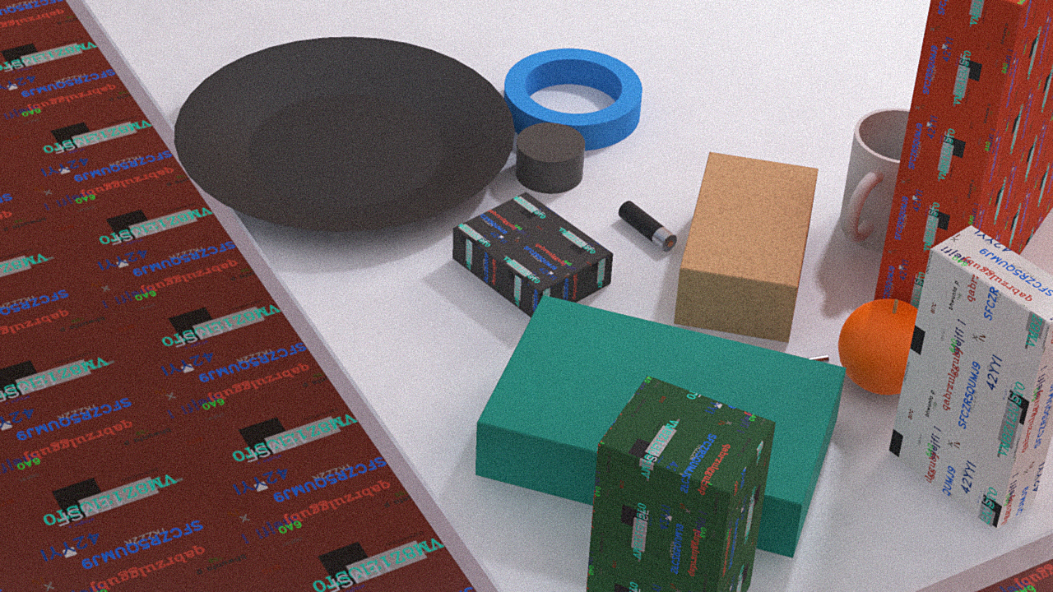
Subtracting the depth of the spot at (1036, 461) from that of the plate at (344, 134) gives one foot.
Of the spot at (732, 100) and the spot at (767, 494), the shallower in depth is the spot at (767, 494).
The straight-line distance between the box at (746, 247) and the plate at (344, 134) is one foot.
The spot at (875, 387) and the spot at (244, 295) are four feet apart.
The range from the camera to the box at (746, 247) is five feet.
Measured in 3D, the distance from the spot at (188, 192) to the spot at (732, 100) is four feet.
